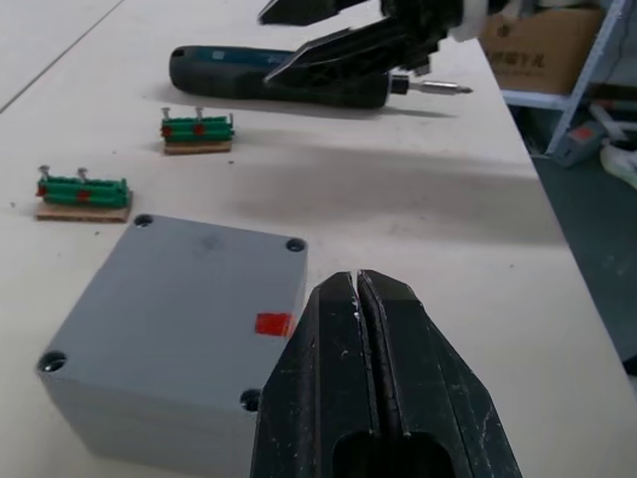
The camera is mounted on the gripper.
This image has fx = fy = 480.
By my estimate, the flat grey lid near (195, 292) is 0.167 metres from the camera.
The Euclidean distance from the spot at pixel (162, 108) to the spot at pixel (68, 389) measures 0.266 metres.
From the spot at pixel (565, 349) to the flat grey lid near (195, 292) it is 0.178 metres.
In this photo, of the spot at pixel (68, 389) and the spot at pixel (162, 108), the one closer to the camera is the spot at pixel (68, 389).
Checking the spot at pixel (104, 44) against the spot at pixel (445, 362), the one with less depth is the spot at pixel (445, 362).
Looking through the camera, the spot at pixel (565, 349) is about 0.231 metres away.
The spot at pixel (316, 322) lies at roughly 0.074 metres from the camera.
